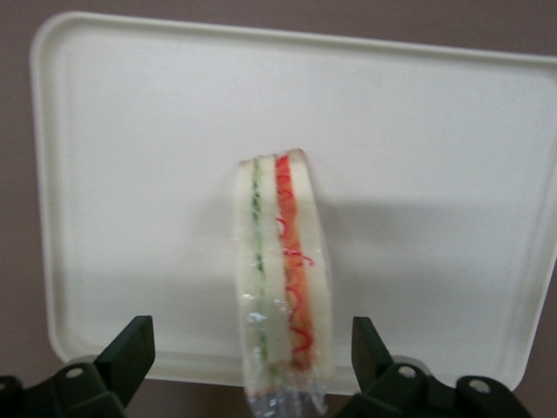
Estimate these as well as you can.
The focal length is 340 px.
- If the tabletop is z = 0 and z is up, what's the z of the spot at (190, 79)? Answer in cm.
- 0.0 cm.
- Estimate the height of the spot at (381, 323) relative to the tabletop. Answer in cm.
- 0.0 cm.
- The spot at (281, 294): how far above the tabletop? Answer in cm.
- 8.4 cm.
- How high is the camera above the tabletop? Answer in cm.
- 24.5 cm.
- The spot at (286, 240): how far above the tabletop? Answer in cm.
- 6.6 cm.
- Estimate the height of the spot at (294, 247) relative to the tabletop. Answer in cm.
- 6.8 cm.
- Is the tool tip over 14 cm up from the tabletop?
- No.
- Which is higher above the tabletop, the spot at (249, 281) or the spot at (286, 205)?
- The spot at (249, 281).
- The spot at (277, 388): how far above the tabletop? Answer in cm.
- 9.7 cm.
